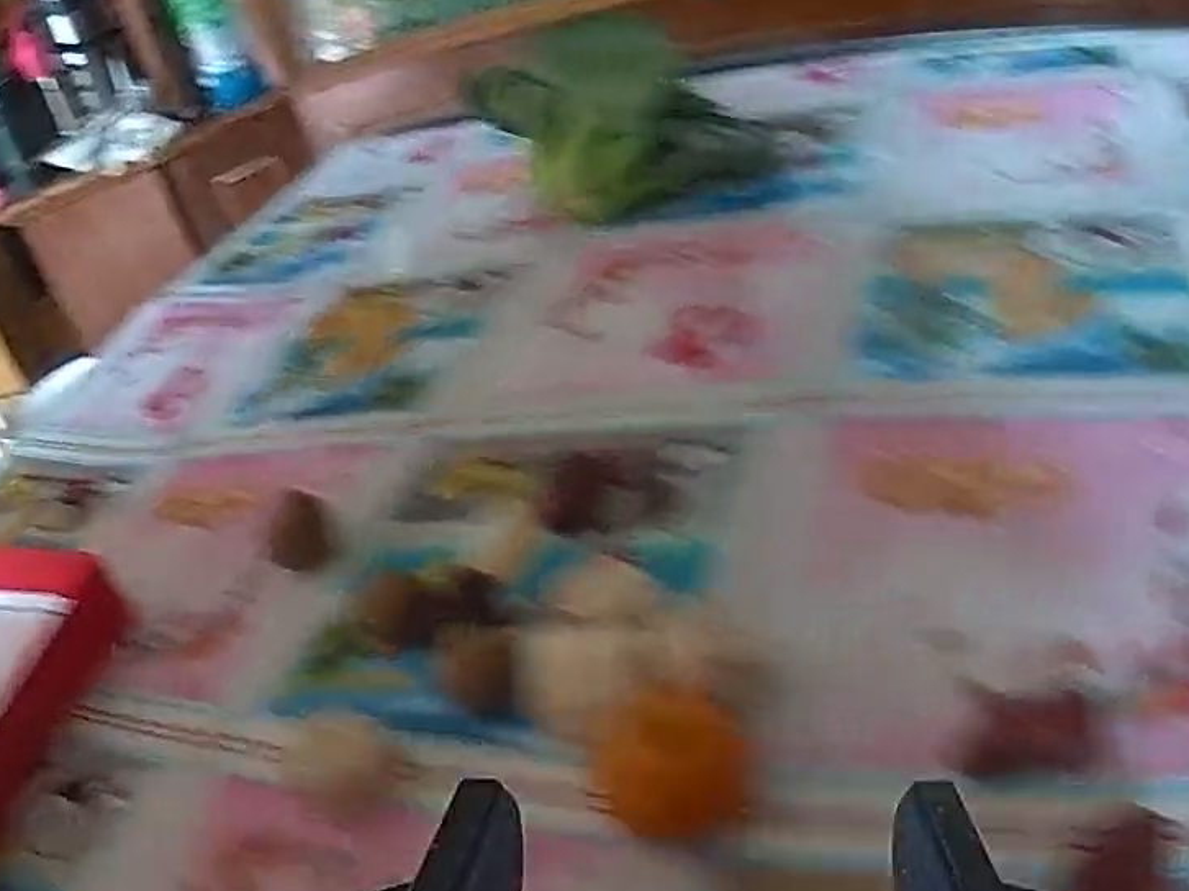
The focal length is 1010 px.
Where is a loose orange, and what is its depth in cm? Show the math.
Position in the image: (667, 747)
Edges: (588, 764), (750, 764)
Apparent size = 750 − 588 = 162 px
Physical size ≈ 3.3 cm
Distance = focal length × physical size / apparent size = 1010 × 3.3 / 162 = 20.6 cm
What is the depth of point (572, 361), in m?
0.373
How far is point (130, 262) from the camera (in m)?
1.452
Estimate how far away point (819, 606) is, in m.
0.248
